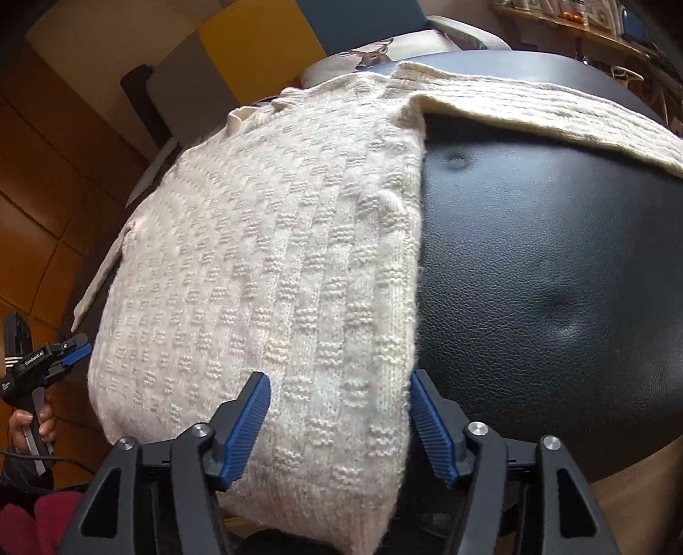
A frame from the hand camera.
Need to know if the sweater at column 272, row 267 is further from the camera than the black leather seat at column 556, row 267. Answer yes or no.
yes
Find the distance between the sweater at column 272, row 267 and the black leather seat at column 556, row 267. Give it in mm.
180 mm
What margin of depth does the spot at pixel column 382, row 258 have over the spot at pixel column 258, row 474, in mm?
44 mm
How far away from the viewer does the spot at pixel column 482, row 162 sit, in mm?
174 mm
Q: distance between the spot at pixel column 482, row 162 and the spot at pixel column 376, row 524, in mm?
237 mm
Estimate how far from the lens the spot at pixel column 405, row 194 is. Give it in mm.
169 mm
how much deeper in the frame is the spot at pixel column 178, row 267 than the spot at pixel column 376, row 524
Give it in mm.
154 mm
